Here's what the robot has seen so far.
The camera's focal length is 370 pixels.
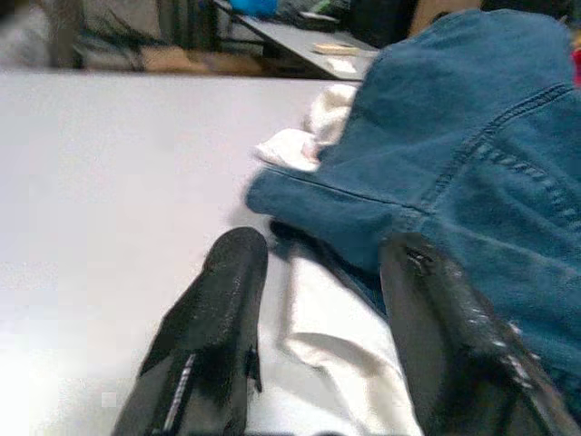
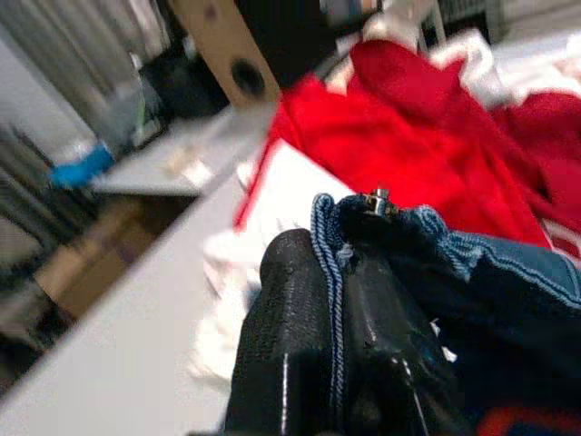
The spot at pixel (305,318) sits 6.0 cm from the camera.
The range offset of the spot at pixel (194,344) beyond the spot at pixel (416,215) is 35.8 cm.
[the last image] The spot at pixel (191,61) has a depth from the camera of 100.5 cm.
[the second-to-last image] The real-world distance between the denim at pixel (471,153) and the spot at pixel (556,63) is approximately 11.6 cm.
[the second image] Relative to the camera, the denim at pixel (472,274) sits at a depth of 8.6 cm.
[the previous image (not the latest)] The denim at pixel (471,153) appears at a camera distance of 24.9 cm.
